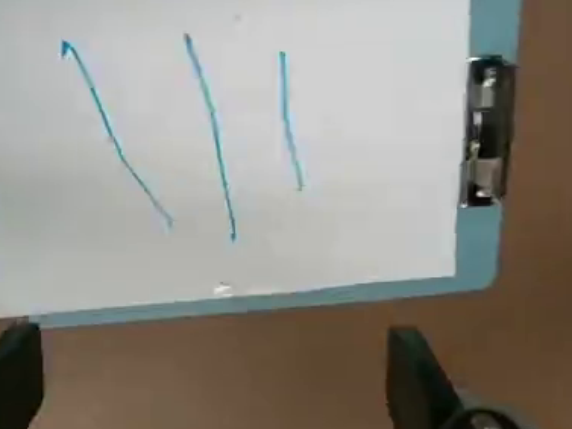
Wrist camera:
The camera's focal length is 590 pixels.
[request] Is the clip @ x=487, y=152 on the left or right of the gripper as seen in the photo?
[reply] My answer: right.
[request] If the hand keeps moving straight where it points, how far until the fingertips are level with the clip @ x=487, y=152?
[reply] Roughly 9.0 inches.
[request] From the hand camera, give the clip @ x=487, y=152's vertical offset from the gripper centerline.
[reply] Roughly 0.7 inches up.
